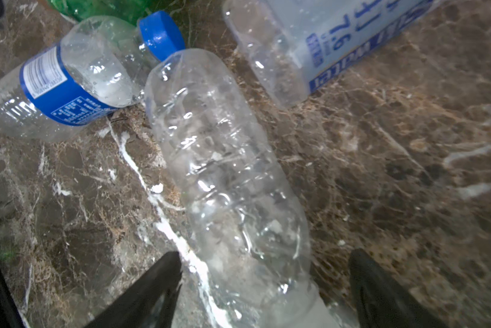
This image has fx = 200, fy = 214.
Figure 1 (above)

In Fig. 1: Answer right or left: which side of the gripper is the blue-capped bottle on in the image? Left
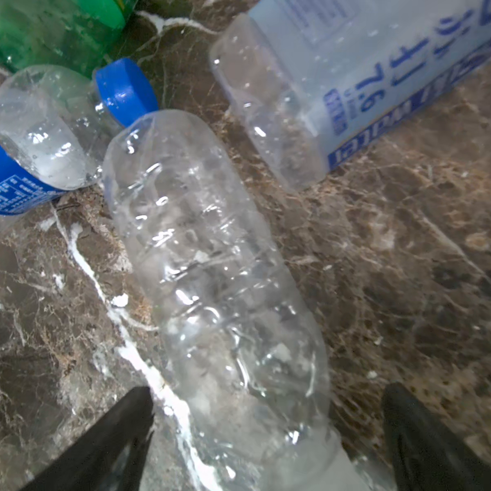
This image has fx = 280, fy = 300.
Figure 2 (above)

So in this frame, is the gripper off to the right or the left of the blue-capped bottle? Right
